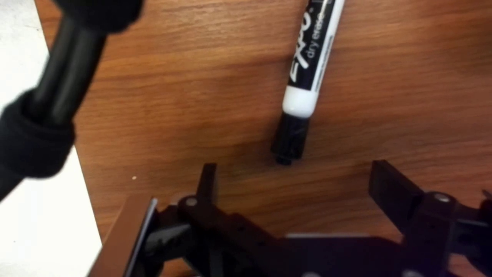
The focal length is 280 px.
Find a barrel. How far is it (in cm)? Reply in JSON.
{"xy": [316, 45], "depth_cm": 13.9}
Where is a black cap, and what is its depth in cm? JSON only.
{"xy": [290, 139], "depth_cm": 15.3}
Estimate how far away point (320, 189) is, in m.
0.170
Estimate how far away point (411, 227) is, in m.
0.094
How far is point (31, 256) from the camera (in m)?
0.204
